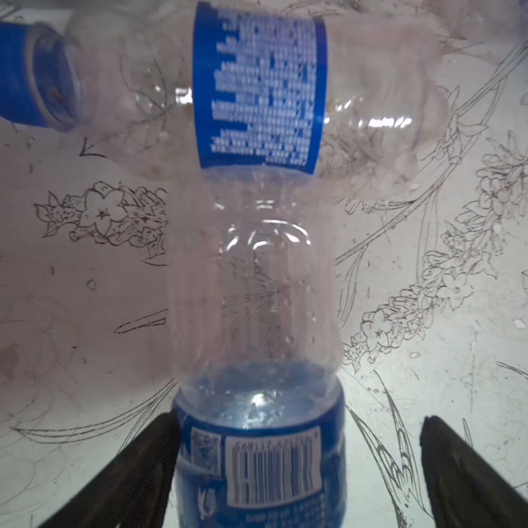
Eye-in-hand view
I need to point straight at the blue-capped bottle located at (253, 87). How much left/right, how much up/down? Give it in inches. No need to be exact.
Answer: left 1 inch, up 4 inches
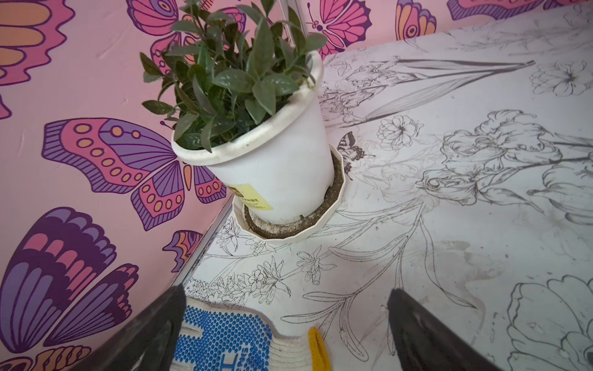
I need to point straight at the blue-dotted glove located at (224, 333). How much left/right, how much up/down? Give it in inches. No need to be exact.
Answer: left 3 inches, down 5 inches
